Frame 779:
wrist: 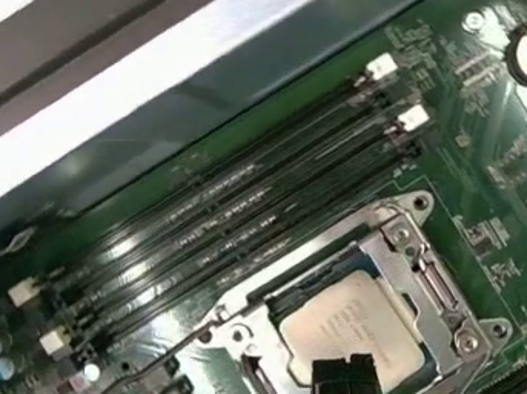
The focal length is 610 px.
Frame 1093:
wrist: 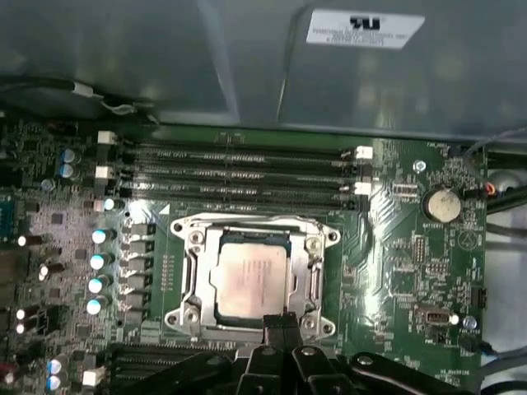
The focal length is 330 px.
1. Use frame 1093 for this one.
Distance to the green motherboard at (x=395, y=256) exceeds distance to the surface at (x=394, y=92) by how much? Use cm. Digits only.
6.2
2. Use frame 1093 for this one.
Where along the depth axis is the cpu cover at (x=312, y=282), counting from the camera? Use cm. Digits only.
19.3
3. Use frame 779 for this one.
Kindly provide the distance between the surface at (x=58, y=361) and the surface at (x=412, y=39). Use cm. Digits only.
17.1
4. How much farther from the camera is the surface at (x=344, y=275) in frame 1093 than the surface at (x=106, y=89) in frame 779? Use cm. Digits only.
12.2
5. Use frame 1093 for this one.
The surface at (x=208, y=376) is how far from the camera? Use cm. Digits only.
9.9
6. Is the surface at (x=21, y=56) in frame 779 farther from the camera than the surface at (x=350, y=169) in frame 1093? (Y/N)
N.
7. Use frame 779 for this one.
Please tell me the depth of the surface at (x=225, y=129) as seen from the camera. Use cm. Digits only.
22.6
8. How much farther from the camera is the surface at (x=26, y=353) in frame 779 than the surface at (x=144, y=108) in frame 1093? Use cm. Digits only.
5.5
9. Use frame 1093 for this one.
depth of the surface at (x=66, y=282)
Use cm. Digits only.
19.6
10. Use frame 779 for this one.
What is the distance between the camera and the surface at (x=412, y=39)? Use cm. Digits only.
21.8
